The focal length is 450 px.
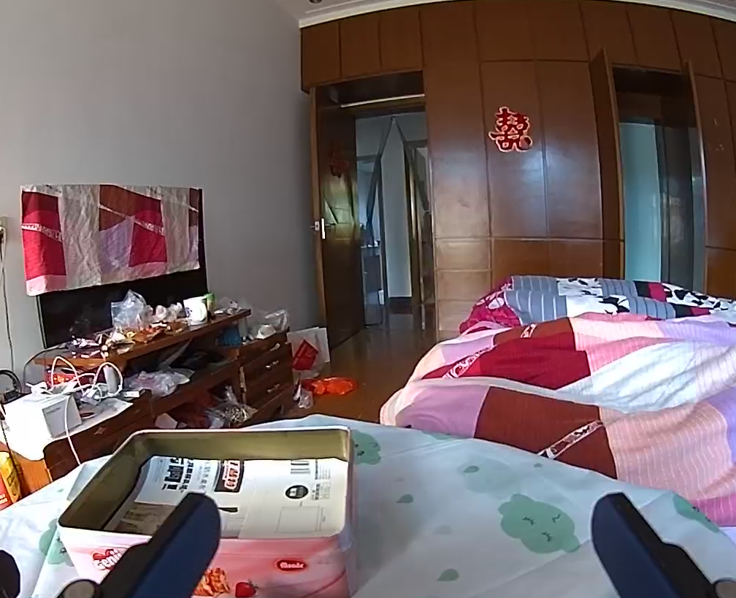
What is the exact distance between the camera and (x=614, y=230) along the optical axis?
251.3cm

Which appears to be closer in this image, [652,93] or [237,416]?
[237,416]

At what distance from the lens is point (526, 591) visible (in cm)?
19.8

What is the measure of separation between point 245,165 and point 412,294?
2.219 m

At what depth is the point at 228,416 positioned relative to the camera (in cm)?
170.3

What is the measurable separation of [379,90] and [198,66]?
1658mm

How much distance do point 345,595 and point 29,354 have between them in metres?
1.527

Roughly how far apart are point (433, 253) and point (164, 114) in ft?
6.645

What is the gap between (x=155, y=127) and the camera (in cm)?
184.8

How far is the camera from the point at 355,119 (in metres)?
3.999

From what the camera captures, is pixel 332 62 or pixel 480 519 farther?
pixel 332 62

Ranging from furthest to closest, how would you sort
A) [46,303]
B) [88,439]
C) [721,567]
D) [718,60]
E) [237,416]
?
[718,60] > [237,416] > [46,303] > [88,439] > [721,567]

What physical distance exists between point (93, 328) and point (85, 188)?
1.660 feet

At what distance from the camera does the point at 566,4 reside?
98.95 inches

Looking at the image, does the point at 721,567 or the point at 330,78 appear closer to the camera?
the point at 721,567

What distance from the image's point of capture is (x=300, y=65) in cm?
319.1

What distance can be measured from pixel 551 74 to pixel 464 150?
0.864 meters

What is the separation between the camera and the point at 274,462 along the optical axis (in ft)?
1.180

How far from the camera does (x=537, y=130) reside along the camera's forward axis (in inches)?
108.39

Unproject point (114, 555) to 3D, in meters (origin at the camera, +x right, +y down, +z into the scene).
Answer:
(-0.160, 0.147, 0.207)

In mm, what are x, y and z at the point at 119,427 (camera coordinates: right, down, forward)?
(-736, 344, 1123)

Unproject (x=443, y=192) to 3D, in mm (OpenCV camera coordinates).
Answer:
(518, -761, 3067)

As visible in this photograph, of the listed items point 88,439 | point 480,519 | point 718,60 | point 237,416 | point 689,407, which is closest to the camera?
point 480,519
